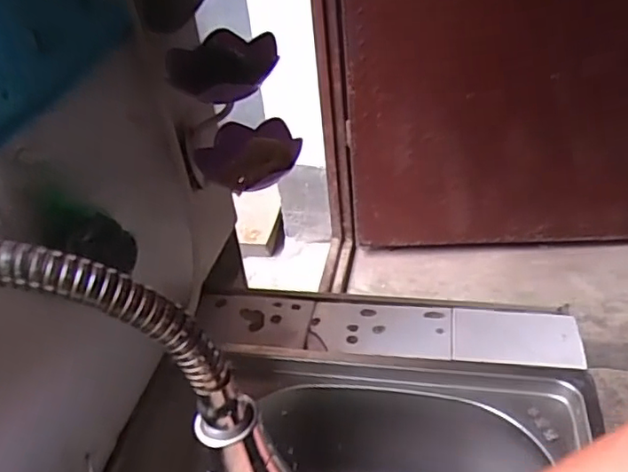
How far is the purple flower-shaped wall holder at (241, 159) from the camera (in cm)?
61.9
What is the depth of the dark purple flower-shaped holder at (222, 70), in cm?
56.5
